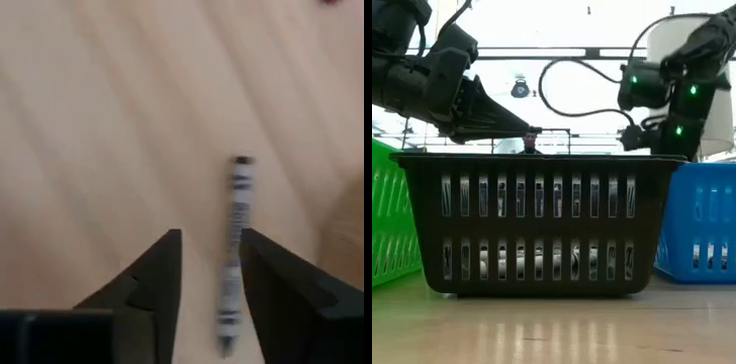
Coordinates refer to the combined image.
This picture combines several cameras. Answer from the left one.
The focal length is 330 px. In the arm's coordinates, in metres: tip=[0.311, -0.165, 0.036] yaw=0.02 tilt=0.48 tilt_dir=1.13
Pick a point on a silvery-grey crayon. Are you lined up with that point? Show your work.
Silvery-grey crayon: at (238, 202)
Spot straight below the gripper: (185, 229)
Gap right in the picture ≈ 0.025 m
Gap up in the picture ≈ 0.012 m
Picture right, in the arm's axes = (cos(yaw), sin(yaw)) = (cos(0.02), sin(0.02)) = (1.000, 0.020)
Picture up, in the arm's axes = (-sin(yaw), cos(yaw)) = (-0.020, 1.000)
Move = gap right * picture right + gap up * picture up = 0.025 * (1.000, 0.020) + 0.012 * (-0.020, 1.000) = (0.025, 0.013) m
New position = tip + move = (0.311, -0.165) + (0.025, 0.013) = (0.336, -0.152) m
Length of the move = sqrt(0.025^2 + 0.013^2) = 0.028 m
Lined up (within 0.02 m)? 0.028 >= 0.02, so no
